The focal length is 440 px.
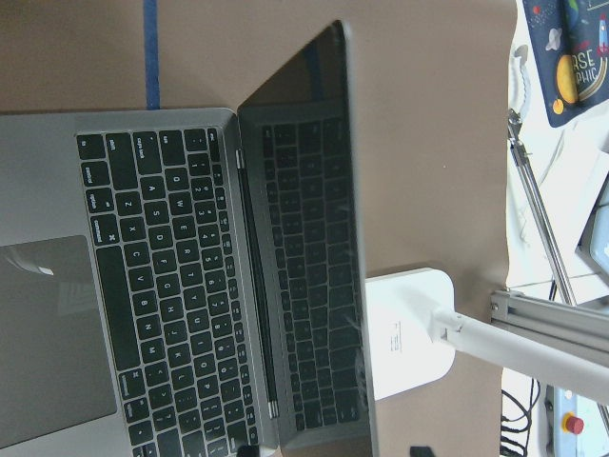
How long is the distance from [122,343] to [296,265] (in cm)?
16.0

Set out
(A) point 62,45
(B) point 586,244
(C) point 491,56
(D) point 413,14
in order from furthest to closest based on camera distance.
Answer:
(B) point 586,244 → (C) point 491,56 → (D) point 413,14 → (A) point 62,45

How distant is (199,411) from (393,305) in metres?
0.205

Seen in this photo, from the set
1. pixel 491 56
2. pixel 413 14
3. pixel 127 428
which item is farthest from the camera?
pixel 491 56

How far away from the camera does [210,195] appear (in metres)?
0.357

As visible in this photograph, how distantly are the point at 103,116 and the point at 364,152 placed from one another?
0.233 meters

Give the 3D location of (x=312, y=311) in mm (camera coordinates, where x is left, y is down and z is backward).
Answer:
(-4, 46, -250)

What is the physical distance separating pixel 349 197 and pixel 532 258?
0.651m

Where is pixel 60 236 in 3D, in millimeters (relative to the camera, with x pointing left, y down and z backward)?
(171, 4, -310)

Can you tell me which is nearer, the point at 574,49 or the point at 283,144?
the point at 283,144

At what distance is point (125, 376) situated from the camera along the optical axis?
335 millimetres

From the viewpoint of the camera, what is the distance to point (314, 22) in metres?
0.396

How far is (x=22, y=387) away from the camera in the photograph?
11.98 inches

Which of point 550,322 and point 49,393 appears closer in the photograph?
point 49,393

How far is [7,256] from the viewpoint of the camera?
0.296 m

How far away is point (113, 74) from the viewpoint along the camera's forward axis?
32.3cm

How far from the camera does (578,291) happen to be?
2.610ft

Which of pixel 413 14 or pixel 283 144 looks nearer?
pixel 283 144

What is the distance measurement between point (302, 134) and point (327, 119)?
0.035 metres

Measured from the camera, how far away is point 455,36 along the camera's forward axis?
47.6cm

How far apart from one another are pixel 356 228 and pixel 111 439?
0.904 ft

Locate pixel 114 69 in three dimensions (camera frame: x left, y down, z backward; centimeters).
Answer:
(13.9, -11.8, -32.3)

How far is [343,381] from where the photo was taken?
0.713 ft
